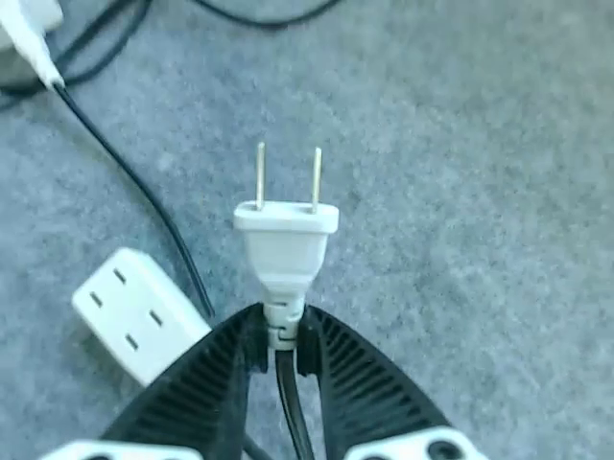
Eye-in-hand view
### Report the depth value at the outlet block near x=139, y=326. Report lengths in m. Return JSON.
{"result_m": 0.162}

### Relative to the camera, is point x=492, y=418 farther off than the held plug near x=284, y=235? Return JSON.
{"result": true}

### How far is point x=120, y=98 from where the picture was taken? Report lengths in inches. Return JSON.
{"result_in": 8.4}

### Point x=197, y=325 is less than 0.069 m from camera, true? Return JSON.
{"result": false}

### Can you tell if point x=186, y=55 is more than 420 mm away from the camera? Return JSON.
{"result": false}

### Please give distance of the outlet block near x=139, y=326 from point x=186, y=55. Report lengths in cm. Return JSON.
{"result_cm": 14.0}

